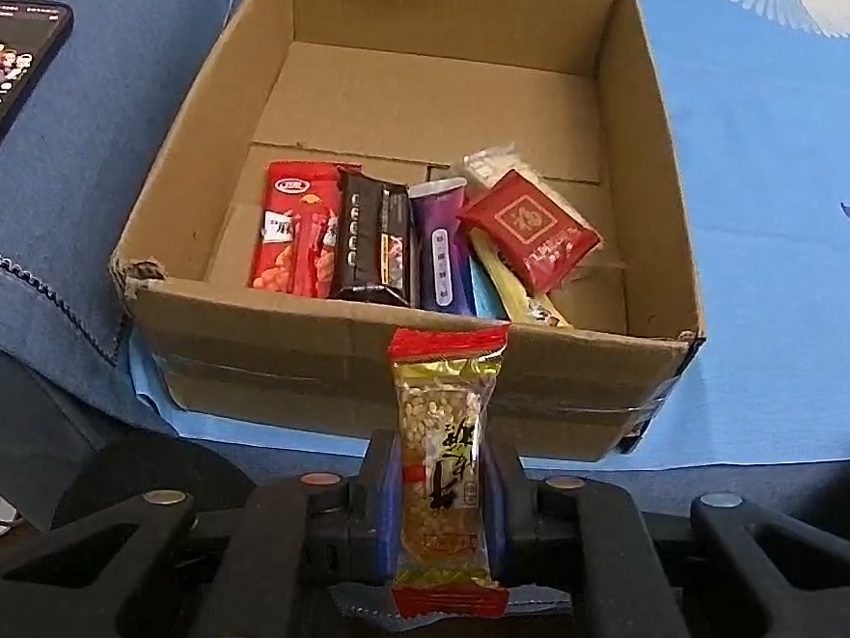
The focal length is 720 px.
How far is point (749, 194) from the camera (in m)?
0.555
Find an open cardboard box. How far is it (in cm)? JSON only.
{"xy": [190, 170], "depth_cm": 40.2}
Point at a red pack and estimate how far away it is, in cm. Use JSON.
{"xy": [293, 243], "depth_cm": 44.4}
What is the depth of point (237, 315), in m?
0.318
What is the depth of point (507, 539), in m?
0.095
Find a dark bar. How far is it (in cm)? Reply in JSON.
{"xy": [378, 235], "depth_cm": 44.2}
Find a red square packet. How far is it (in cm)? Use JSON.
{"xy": [532, 224], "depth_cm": 42.2}
